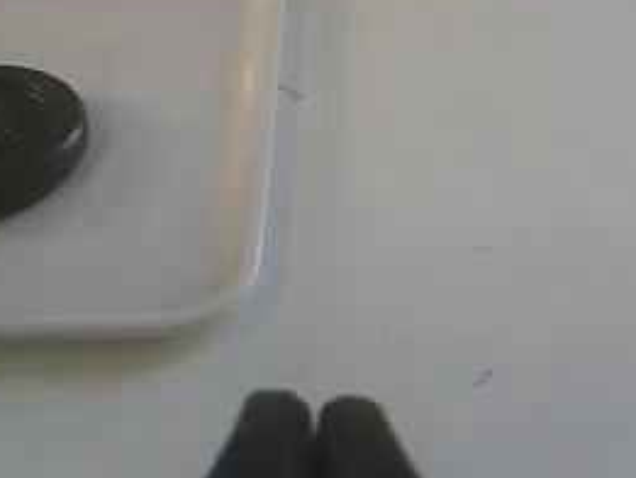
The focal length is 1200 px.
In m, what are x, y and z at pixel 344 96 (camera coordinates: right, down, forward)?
(0.010, -0.056, 0.465)

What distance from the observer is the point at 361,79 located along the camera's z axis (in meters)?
0.474

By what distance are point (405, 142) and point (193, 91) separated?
0.093 metres

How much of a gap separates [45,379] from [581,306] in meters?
0.159

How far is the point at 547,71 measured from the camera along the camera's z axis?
0.470m

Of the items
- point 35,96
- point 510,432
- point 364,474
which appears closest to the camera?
point 364,474

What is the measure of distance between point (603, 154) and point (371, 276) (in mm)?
104

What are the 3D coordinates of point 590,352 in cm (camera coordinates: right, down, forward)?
(7.8, 3.2, 34.7)

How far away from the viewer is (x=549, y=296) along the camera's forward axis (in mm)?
367

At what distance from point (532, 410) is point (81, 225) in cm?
16.6

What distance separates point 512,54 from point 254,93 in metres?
0.106

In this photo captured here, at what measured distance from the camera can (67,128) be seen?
1.417 feet

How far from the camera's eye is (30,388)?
35.0 centimetres

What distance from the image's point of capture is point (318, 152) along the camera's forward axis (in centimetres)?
43.6

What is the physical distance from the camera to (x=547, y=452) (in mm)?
319

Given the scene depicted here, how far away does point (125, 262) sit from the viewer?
0.391 meters

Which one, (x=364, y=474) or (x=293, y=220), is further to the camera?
(x=293, y=220)

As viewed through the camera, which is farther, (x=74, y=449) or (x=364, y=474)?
(x=74, y=449)

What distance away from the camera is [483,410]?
332mm

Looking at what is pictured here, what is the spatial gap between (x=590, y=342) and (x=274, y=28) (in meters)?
0.221

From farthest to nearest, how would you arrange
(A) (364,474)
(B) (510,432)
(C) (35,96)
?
(C) (35,96)
(B) (510,432)
(A) (364,474)

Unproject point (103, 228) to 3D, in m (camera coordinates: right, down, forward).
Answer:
(-0.073, -0.004, 0.407)
